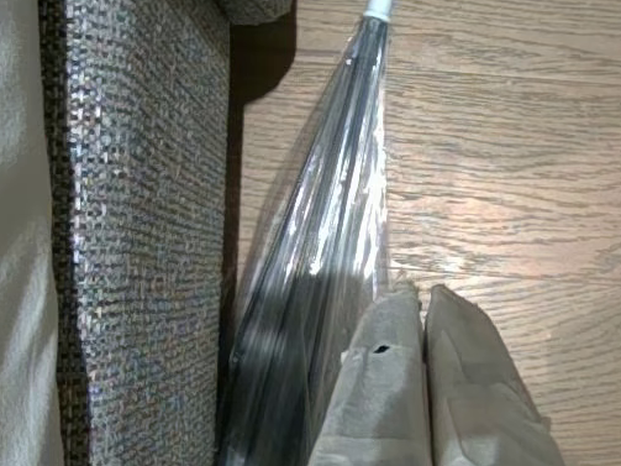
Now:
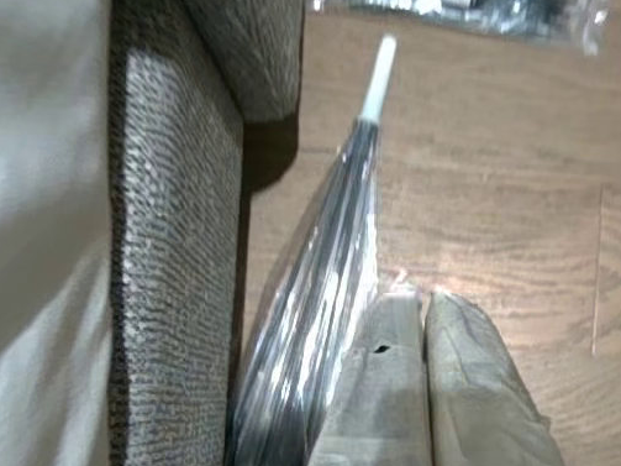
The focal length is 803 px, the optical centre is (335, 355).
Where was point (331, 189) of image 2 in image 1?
[334, 99]
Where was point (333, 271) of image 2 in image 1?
[337, 198]
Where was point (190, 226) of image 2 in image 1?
[161, 174]
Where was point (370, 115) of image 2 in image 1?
[379, 10]
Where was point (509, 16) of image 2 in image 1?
out of view
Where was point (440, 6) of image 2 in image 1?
out of view
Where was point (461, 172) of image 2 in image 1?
[481, 76]
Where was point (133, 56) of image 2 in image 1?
out of view
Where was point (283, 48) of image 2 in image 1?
out of view
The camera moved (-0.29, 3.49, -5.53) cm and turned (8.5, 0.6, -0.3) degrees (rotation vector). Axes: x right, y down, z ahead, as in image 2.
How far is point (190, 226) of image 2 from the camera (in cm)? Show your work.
In image 1: (161, 174)
Lens distortion: small
Corrected for the turn = (161, 174) rotated by (-8.5, -0.6, 0.3) degrees = (157, 295)
Shift in y = 295 - 226 = 69 px
Pixels from centre = 295 - 355 = -60 px
Depth = (focal length * move down - pixels from centre * move ahead) / shift = (803 * 3.49 - (-60) * (-5.53)) / 69 = (2802.47 - 331.8) / 69 = 2470.67 / 69 = 35.8 cm
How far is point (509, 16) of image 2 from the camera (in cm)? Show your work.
In image 1: out of view, so can't triangulate
Depth by eye ~ 61.1 cm
